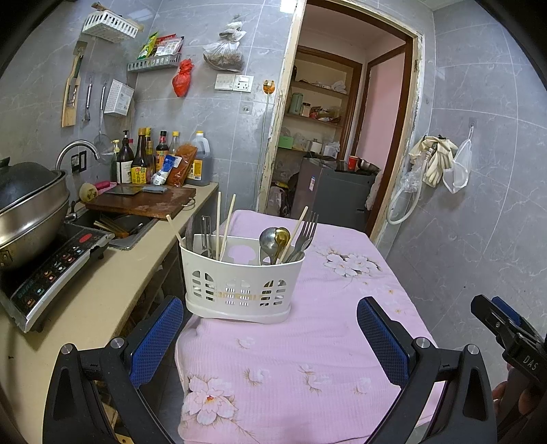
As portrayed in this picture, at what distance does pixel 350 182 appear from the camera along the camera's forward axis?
4.529 feet

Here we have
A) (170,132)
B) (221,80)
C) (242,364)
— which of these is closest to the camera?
(242,364)

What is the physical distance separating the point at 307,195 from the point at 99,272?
1439 millimetres

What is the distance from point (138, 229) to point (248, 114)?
69.5 centimetres

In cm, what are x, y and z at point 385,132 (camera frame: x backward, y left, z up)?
(-134.3, -92.0, 84.7)

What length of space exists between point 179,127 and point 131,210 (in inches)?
21.24

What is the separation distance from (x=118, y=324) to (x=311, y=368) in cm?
30.7

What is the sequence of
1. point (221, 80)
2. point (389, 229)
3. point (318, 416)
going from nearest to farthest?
1. point (318, 416)
2. point (221, 80)
3. point (389, 229)

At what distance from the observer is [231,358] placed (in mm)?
259

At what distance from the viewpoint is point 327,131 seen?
2041 millimetres

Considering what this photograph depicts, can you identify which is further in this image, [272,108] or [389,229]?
[389,229]

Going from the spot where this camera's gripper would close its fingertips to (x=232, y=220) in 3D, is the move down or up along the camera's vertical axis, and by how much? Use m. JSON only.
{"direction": "up", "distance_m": 0.089}

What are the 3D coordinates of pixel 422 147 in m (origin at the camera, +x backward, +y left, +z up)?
(-0.784, -0.772, 0.461)

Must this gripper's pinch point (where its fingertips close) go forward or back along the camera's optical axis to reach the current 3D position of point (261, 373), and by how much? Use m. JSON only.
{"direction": "forward", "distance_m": 0.100}

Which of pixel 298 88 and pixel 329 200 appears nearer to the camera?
pixel 329 200

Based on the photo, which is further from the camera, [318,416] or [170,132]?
[170,132]

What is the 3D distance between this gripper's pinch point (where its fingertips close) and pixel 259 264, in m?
0.222

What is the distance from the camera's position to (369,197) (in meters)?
1.404

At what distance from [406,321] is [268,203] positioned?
5.454ft

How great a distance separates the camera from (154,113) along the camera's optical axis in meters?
0.799

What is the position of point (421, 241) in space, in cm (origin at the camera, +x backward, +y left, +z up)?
(-89.9, -79.0, -1.7)

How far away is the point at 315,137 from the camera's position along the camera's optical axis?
2.075 m

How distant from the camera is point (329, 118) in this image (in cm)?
196.7

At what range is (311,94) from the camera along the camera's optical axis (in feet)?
6.173

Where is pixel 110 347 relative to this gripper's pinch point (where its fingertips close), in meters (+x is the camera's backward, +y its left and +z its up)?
(0.073, 0.064, -0.009)

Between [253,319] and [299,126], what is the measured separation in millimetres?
2224

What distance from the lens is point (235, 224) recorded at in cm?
63.5
